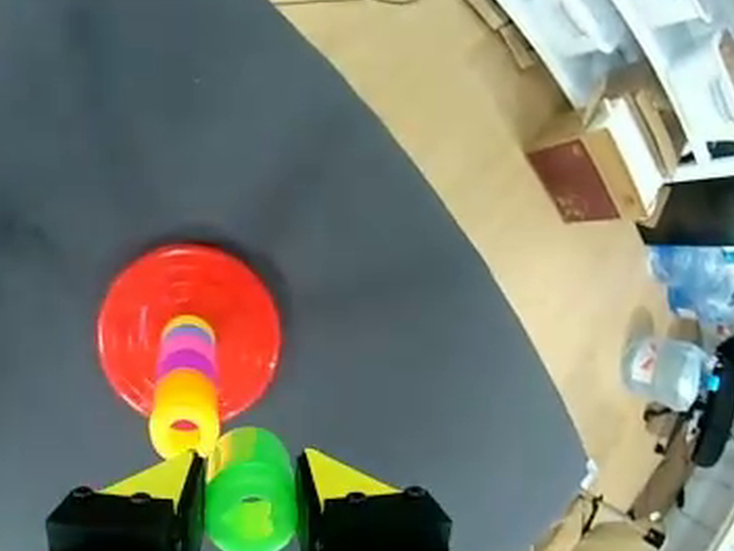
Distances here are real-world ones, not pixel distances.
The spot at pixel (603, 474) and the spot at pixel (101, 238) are 2.309 m apart.
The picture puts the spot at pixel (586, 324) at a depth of 1.635 m.
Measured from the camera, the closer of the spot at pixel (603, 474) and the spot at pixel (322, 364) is the spot at pixel (322, 364).
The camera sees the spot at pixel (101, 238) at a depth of 0.350 m.
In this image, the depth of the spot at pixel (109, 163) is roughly 0.350 m.
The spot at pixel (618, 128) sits 1.111 m from the camera.
